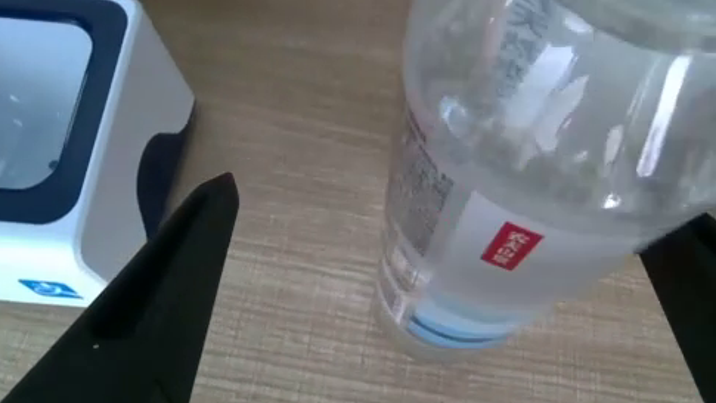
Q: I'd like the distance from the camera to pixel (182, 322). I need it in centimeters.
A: ~8.8 cm.
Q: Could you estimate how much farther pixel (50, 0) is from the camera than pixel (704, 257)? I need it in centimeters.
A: ~10.7 cm.
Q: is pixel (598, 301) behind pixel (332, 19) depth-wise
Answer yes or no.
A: No.
